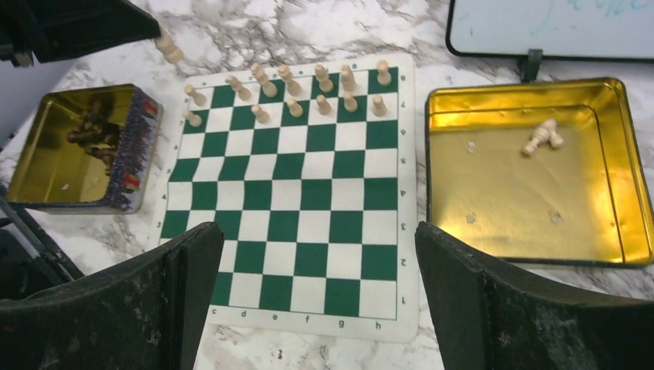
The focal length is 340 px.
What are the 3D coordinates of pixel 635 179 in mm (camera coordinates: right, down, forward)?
(258, -6, 279)

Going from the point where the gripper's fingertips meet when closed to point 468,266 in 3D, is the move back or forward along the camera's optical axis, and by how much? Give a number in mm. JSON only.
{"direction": "back", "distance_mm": 57}

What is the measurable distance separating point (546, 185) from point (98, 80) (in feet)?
2.172

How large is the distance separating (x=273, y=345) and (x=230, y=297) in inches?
2.83

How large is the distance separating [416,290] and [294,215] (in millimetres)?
156

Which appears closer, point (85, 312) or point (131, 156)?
point (85, 312)

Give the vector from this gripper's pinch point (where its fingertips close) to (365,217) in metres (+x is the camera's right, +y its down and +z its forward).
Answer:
(0.045, 0.015, 0.218)

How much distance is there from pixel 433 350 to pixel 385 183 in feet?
0.568

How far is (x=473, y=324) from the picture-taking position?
0.089 m

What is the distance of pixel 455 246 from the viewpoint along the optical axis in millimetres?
109

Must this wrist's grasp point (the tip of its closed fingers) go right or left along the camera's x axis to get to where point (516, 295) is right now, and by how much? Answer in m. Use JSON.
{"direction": "right", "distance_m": 0.044}

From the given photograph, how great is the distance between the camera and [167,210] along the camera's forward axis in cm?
43.4

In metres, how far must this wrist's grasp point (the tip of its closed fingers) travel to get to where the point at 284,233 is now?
0.242

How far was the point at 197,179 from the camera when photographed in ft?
1.427

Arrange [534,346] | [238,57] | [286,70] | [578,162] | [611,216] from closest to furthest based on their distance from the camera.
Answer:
[534,346] < [611,216] < [578,162] < [286,70] < [238,57]

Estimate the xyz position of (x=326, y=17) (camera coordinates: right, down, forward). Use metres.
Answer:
(-0.003, -0.240, 0.471)

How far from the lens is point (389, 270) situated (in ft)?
1.130

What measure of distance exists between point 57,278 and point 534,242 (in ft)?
1.882

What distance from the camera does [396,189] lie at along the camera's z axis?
0.369m

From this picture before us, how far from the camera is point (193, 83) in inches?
19.35

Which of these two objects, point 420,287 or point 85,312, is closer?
point 85,312

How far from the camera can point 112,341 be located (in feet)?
0.245

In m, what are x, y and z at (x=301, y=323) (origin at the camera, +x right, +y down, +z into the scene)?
(-0.029, 0.143, 0.350)

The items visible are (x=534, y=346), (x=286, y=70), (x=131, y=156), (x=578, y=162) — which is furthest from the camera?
(x=131, y=156)

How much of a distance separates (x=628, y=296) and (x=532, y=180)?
0.126 meters

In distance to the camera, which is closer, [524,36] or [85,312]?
[85,312]

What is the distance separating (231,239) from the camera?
0.399 meters
